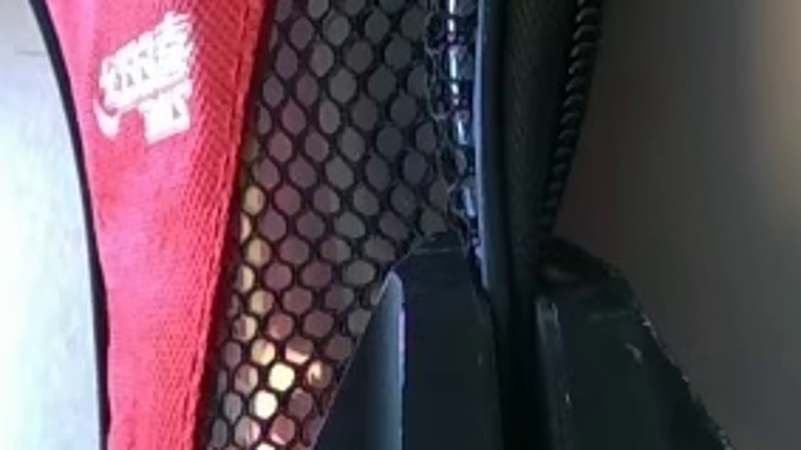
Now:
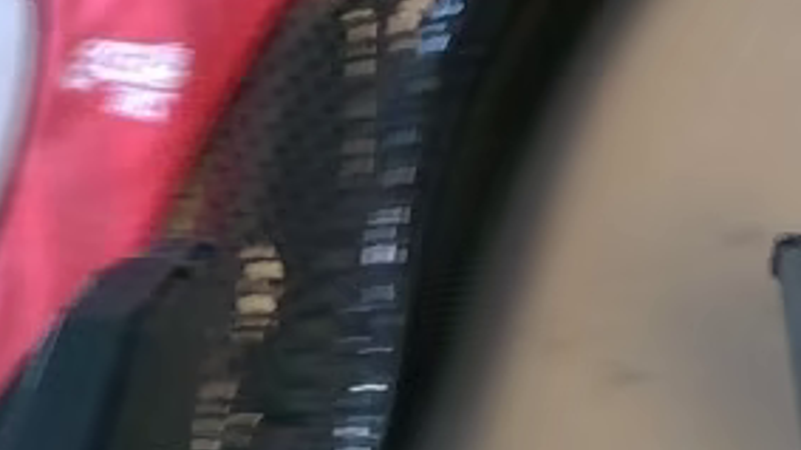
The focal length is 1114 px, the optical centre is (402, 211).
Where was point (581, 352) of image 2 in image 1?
out of view
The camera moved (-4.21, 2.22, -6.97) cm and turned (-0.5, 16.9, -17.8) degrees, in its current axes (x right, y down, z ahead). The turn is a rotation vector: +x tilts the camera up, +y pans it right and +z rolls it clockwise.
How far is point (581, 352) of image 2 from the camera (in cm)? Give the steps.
In image 1: out of view, so can't triangulate
Depth: about 19.2 cm
